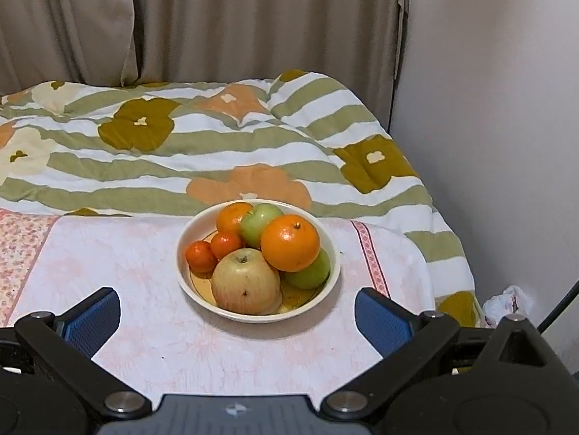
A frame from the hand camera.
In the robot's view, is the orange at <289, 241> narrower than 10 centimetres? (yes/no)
yes

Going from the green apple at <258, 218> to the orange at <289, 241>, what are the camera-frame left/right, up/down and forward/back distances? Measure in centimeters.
2.8 centimetres to the right; 2.1 centimetres down; 5.0 centimetres back

